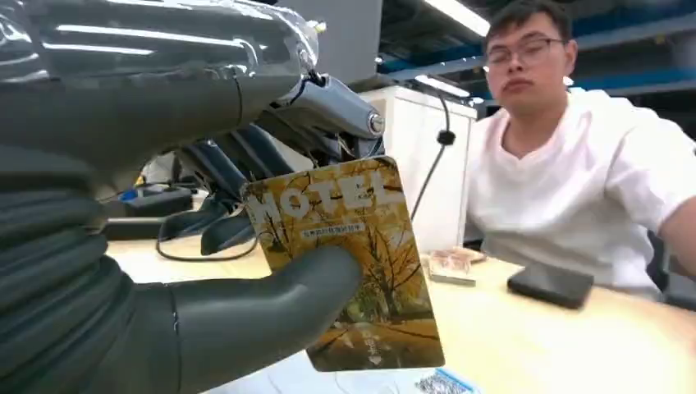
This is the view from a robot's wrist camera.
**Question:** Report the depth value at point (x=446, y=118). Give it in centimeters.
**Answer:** Around 54.4 cm

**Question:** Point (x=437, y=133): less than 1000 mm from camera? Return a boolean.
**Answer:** True

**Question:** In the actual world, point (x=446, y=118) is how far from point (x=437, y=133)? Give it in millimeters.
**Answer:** Around 27 mm

